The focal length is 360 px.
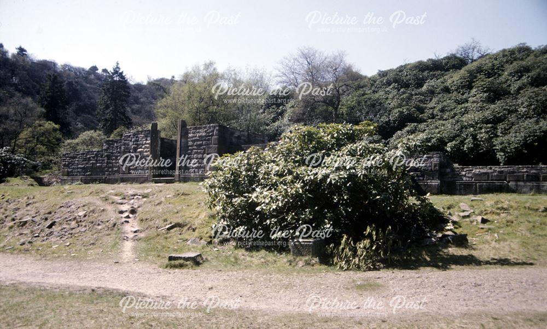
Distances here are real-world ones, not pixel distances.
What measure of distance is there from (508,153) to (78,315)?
16479mm

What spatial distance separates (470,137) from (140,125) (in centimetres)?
3375

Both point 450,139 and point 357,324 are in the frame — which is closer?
point 357,324

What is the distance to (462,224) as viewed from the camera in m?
8.23

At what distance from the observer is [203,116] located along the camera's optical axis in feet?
90.4

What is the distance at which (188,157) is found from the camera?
15.1 metres

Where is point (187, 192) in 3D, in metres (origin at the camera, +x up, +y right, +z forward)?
(-0.97, -2.96, 12.41)

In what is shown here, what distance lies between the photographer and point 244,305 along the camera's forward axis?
5.12 meters

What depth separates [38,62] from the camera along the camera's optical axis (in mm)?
58156

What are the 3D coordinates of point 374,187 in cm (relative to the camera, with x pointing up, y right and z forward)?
(-50, 223, 795)

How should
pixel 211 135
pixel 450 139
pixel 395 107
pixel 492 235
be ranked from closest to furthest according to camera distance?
1. pixel 492 235
2. pixel 211 135
3. pixel 450 139
4. pixel 395 107

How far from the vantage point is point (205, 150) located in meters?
14.6

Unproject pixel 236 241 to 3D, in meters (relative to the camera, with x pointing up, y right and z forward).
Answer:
(-1.89, -0.90, 8.77)

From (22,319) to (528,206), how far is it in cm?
999

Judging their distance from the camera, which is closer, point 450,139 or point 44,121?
point 450,139

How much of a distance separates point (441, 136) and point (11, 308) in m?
18.0

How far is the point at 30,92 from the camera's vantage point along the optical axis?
45.3 metres

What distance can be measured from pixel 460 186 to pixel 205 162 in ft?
30.0

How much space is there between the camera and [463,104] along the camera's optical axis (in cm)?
2089

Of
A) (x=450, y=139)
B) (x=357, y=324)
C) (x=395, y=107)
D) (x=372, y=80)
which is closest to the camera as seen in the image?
(x=357, y=324)

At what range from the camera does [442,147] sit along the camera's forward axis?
58.9ft

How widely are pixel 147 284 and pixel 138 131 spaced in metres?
11.6

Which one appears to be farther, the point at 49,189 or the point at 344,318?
the point at 49,189
